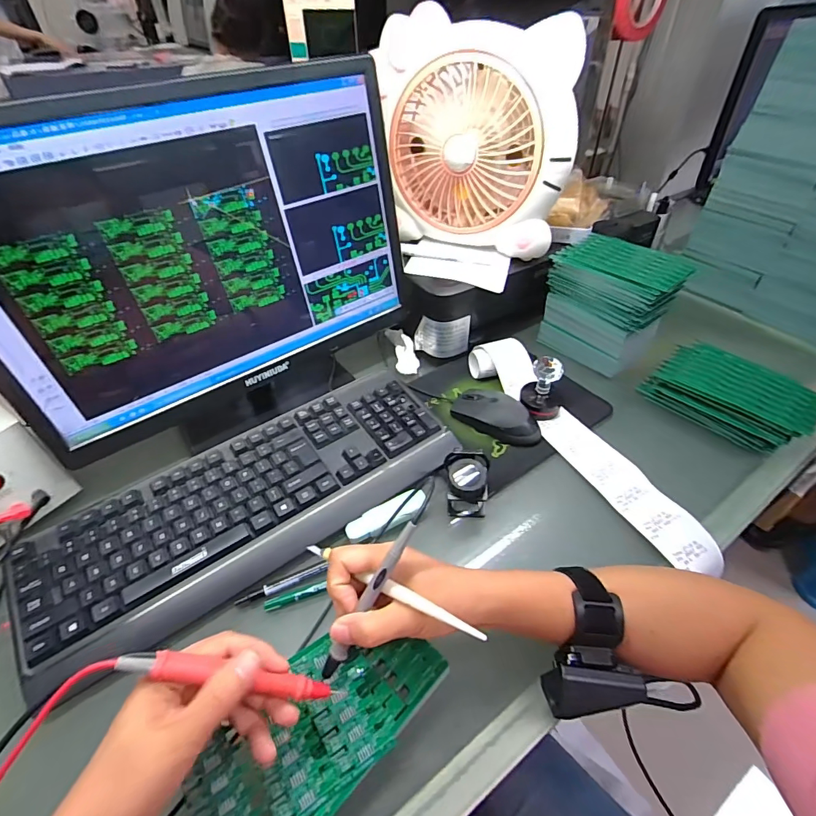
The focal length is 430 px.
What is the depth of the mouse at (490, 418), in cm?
53.6
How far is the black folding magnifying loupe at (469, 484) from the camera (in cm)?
44.9
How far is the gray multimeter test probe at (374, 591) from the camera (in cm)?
30.4
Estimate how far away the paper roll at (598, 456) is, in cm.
50.3
